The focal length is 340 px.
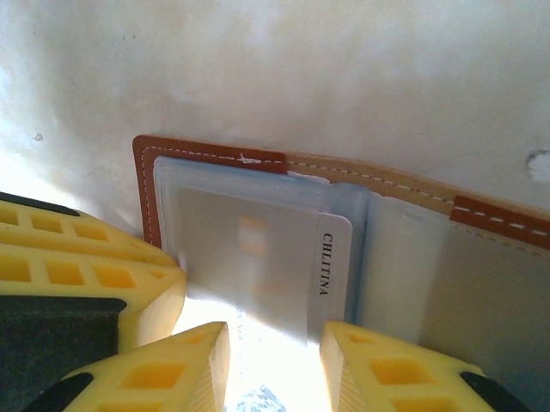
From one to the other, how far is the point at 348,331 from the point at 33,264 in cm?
7.3

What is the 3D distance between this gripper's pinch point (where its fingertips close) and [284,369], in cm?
1.7

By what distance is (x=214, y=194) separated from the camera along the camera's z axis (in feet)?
0.32

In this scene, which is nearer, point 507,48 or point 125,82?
point 507,48

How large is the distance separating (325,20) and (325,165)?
0.111ft

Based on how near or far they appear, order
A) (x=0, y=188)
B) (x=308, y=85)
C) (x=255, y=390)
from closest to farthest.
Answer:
1. (x=308, y=85)
2. (x=255, y=390)
3. (x=0, y=188)

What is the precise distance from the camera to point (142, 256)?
0.345 ft

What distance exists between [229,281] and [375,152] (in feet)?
0.18

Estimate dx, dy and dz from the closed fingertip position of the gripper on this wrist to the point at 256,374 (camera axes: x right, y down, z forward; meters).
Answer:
(-0.007, 0.019, 0.016)

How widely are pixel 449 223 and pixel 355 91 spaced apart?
1.45 inches

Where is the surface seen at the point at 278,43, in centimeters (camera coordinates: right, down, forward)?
(0.1, -4.2, 8.4)

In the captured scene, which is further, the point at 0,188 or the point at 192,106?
the point at 0,188

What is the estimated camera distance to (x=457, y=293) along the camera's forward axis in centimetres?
6.7

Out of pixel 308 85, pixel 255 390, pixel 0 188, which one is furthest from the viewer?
pixel 0 188

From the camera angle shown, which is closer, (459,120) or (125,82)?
(459,120)

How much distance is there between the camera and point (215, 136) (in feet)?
0.34

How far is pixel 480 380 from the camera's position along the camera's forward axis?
0.06 meters

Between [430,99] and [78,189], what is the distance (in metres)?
0.14

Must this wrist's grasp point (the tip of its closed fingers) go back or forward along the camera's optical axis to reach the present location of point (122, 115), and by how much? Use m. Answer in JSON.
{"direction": "forward", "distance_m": 0.025}

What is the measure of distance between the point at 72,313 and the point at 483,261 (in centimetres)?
7.9

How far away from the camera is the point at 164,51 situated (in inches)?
3.98

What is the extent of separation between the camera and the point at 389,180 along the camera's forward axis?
78 millimetres

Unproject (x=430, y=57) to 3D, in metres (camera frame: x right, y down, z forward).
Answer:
(0.032, -0.032, 0.070)

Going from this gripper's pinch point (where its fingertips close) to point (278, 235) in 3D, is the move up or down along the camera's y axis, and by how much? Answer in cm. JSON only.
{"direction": "up", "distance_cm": 2.9}

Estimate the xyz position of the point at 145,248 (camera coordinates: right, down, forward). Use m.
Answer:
(-0.042, 0.013, 0.109)

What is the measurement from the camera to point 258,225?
3.59 inches

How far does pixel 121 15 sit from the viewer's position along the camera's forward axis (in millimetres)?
104
